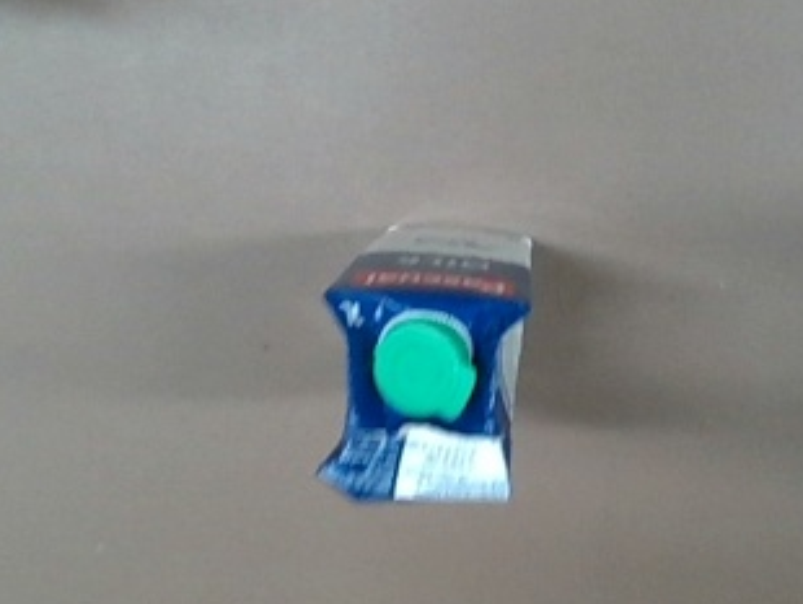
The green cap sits 0.331 meters from the camera.
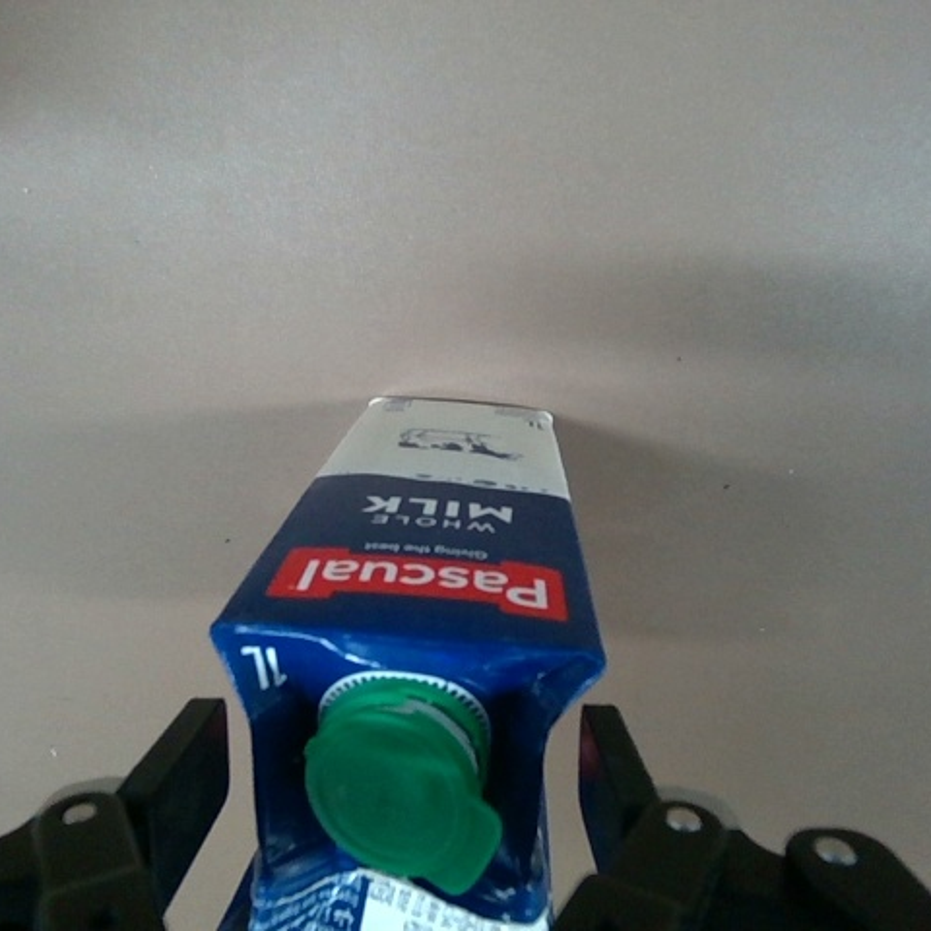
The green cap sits 0.119 meters from the camera.
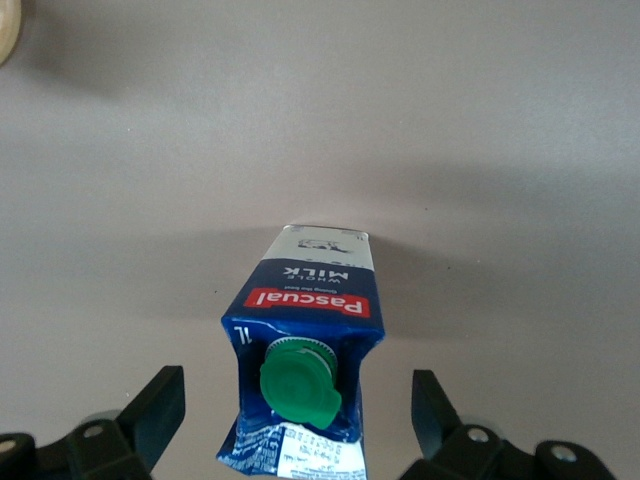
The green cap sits 0.150 meters from the camera.
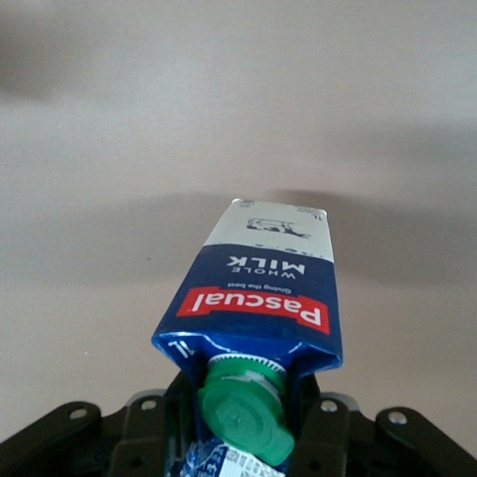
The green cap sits 0.125 meters from the camera.
